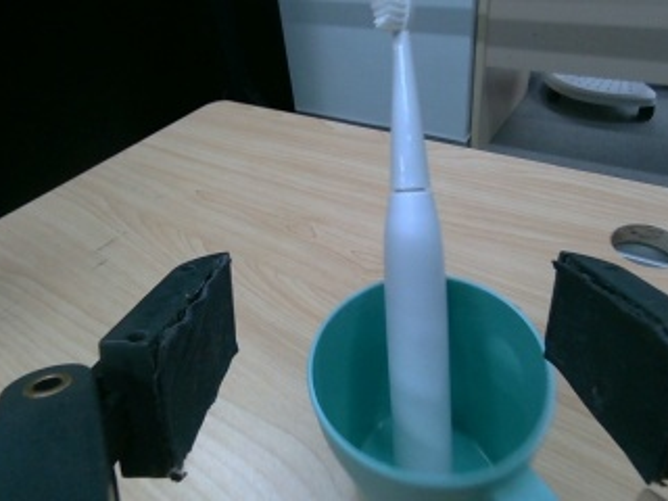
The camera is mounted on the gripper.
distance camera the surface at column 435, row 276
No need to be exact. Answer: around 16 cm
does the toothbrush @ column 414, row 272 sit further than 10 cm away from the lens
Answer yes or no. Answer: yes
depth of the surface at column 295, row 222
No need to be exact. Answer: around 40 cm
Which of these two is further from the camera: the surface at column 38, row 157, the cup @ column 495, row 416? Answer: the surface at column 38, row 157
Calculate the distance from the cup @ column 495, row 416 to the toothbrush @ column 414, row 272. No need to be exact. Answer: around 9 cm
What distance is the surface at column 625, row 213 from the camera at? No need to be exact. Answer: around 35 cm
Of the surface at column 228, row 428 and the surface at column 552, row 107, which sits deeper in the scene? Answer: the surface at column 552, row 107
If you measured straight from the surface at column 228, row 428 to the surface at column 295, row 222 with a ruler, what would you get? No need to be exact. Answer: around 19 cm
